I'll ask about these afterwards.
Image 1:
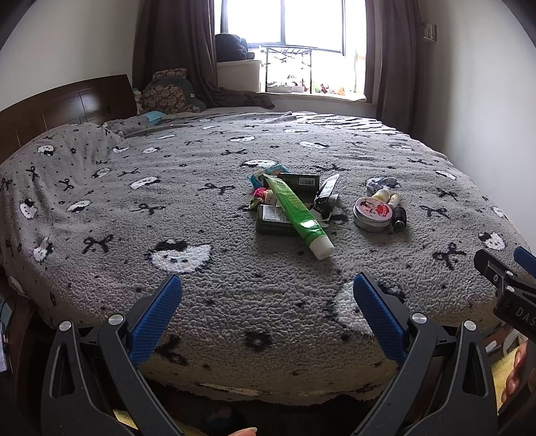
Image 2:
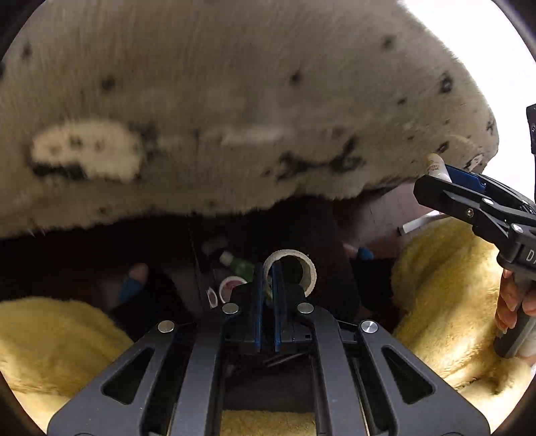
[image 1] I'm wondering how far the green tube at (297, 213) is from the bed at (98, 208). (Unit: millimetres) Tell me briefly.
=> approx 463 millimeters
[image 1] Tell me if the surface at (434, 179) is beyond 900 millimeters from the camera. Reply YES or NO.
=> NO
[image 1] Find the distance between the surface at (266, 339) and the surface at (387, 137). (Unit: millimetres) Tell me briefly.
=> Around 936 millimeters, point to point.
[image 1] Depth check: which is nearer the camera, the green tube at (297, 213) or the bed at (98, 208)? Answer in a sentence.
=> The green tube is nearer the lens.
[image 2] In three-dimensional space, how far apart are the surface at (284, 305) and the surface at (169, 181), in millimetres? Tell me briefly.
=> ~119 millimeters
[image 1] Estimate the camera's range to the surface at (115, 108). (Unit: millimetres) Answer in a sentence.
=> Its depth is about 1116 millimeters.
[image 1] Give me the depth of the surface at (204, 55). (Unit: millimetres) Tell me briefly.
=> Depth: 1241 millimeters.
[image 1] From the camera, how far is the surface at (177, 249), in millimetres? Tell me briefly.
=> Roughly 287 millimeters.
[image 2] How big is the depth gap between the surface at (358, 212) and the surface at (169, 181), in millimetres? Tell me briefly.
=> 472 millimeters more distance.
